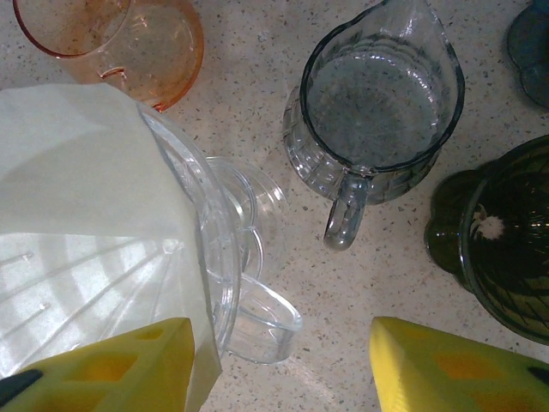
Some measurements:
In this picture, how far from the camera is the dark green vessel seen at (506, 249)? 0.233 m
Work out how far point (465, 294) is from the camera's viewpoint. 0.246 m
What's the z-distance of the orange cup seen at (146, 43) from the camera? 0.273 m
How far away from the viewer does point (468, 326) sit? 0.246 m
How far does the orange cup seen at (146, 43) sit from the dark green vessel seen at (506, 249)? 0.317 m
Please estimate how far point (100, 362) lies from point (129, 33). 0.283 m
